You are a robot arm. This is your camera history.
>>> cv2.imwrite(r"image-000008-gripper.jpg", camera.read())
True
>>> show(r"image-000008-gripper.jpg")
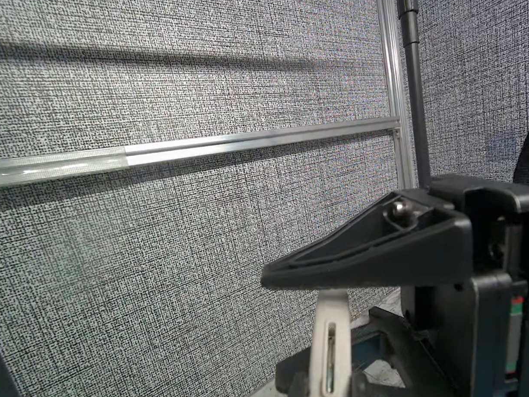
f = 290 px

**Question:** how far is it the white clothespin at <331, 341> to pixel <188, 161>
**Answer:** Approximately 20.5 inches

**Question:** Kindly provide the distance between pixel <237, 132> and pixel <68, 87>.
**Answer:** Approximately 10.3 inches

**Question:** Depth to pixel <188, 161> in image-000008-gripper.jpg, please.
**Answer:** Approximately 22.7 inches

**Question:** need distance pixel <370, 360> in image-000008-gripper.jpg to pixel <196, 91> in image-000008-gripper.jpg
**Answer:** Approximately 21.5 inches

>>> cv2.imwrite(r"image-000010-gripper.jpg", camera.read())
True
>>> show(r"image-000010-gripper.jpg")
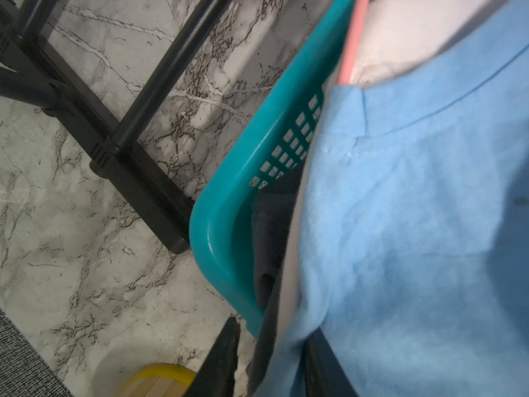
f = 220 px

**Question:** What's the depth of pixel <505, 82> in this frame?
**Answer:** Approximately 3.3 inches

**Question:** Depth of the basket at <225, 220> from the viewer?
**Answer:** Approximately 4.7 inches

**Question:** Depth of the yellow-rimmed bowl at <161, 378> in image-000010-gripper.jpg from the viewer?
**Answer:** Approximately 9.4 inches

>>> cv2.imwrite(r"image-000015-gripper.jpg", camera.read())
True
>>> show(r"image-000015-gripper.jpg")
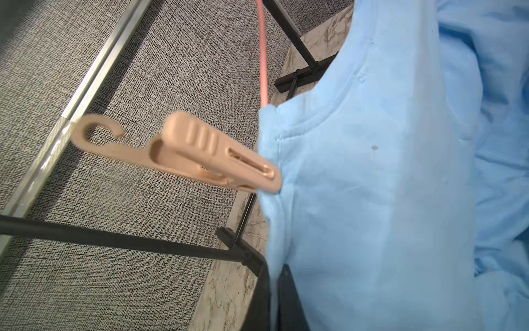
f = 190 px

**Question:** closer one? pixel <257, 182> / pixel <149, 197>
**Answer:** Pixel <257, 182>

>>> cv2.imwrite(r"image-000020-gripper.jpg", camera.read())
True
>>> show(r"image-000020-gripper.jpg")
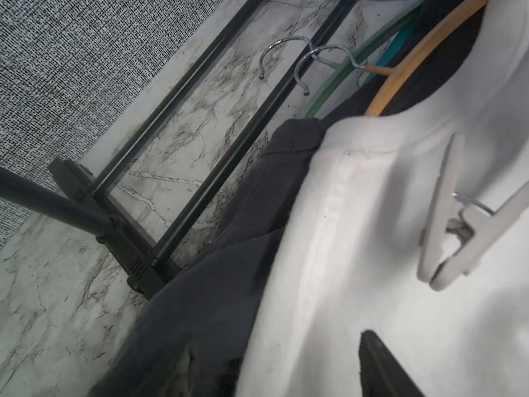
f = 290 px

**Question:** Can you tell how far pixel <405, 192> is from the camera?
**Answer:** Approximately 5.4 inches

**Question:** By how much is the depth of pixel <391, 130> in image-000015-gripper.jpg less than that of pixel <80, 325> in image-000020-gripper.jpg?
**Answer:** 8.5 inches

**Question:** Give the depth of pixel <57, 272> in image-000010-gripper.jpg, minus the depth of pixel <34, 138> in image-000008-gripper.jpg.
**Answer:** -8.6 inches

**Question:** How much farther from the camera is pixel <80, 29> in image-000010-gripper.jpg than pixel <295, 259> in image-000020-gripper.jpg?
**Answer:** 4.5 inches

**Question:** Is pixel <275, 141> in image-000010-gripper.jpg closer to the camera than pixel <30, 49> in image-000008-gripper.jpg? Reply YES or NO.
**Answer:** YES

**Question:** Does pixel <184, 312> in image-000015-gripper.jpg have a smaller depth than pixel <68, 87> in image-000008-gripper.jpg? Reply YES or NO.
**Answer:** NO

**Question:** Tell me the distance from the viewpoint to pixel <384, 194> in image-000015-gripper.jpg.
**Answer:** Approximately 4.3 inches

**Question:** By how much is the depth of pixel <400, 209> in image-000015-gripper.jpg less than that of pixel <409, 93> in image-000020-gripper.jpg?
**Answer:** 2.4 inches

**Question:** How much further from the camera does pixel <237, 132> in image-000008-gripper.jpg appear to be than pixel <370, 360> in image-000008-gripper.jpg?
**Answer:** Approximately 19.2 inches

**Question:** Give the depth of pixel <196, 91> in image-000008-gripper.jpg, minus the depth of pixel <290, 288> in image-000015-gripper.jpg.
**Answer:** 20.1 inches

